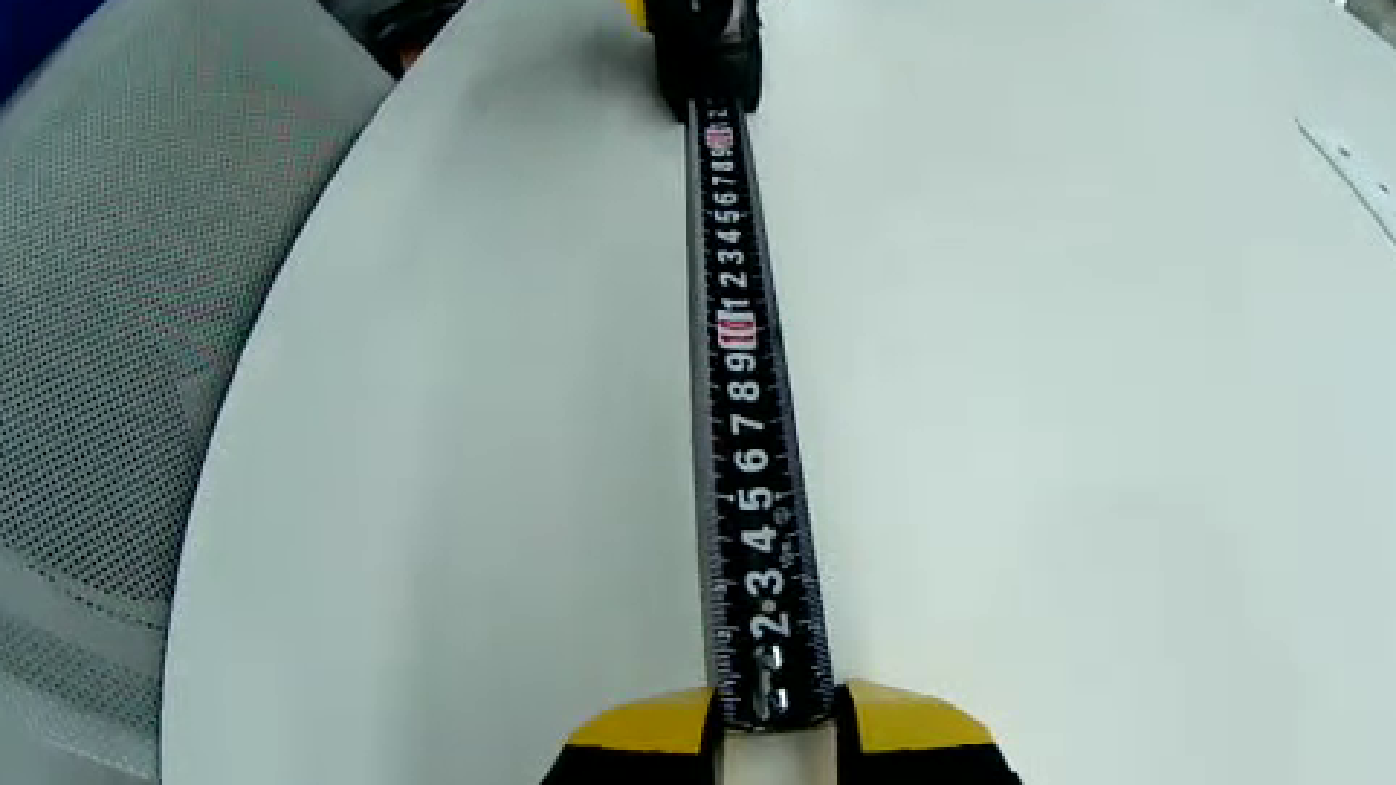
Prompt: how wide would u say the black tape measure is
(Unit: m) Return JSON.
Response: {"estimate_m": 0.022}

